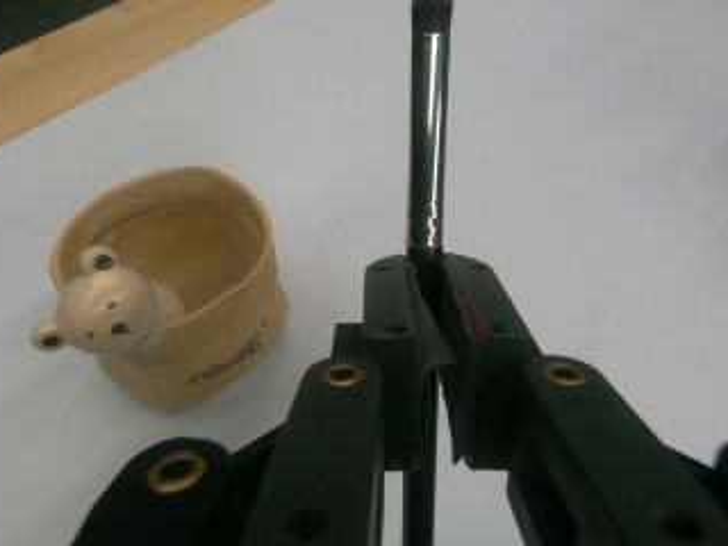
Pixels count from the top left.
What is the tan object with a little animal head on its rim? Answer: It is a small cup-like pot decorated with a bear figure.
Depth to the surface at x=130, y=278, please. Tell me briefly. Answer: Depth: 149 mm.
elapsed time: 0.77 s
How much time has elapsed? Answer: 0.77 s
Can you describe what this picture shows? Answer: A black gripper holds a slim brush with a shiny metal section above a white surface, next to a tan pot decorated with a bear's head.
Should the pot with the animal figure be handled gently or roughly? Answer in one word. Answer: Gently
